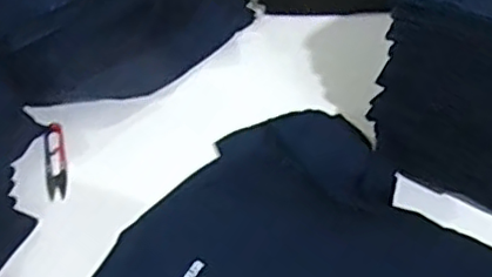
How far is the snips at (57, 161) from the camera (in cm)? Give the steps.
Edge pixels: (53, 122), (57, 198)
True size ≈ 9.5 cm
Apparent size = sqrt((57 - 53)^2 + (198 - 122)^2) = 76 px
Focal length ≈ 690 px
Depth = focal length * true size / apparent size = 690 * 9.5 / 76 = 86.2 cm
